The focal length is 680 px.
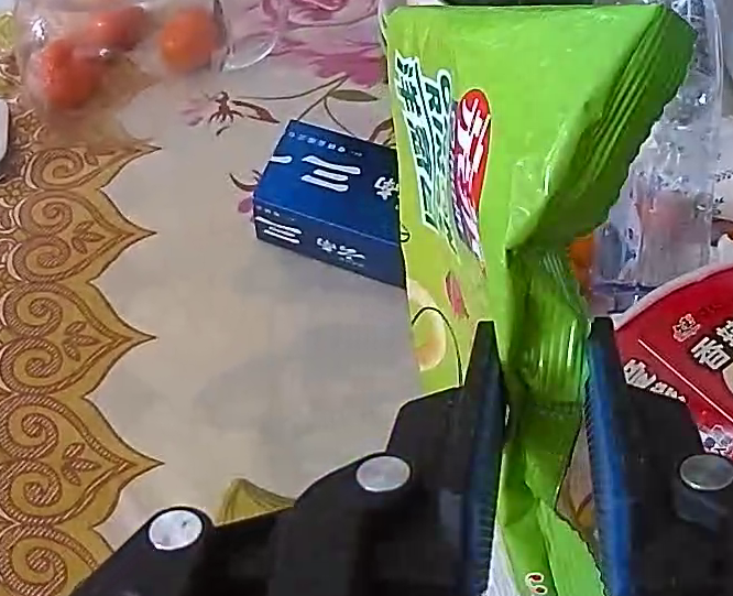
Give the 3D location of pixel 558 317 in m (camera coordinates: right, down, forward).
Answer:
(0.031, 0.003, 0.106)

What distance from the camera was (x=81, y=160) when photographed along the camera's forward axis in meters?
0.36

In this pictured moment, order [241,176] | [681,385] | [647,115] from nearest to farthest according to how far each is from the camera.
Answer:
[647,115], [681,385], [241,176]

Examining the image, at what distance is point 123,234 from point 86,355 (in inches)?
2.74

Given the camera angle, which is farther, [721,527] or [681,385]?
[681,385]

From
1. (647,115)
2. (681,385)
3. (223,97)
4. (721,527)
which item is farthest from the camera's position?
(223,97)

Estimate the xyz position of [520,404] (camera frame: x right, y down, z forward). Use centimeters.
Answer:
(2.5, 1.8, 11.3)

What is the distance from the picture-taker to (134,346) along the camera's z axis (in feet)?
0.98

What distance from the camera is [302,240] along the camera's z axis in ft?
1.04

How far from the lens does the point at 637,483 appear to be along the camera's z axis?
0.237 ft

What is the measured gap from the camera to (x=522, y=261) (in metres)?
0.10

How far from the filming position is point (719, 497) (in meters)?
0.07

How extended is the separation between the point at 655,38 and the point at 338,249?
0.770ft

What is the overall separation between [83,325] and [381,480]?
262 millimetres

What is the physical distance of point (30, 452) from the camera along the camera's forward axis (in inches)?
10.49

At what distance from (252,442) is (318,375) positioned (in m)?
0.04

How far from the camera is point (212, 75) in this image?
0.41 m

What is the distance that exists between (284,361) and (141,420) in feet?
0.23

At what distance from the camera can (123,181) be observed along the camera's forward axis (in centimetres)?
35.2

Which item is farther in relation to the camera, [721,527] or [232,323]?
[232,323]

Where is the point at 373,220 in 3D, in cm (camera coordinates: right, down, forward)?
(0.3, -3.3, 29.7)

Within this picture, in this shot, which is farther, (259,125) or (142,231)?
(259,125)

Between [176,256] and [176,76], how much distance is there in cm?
13.9
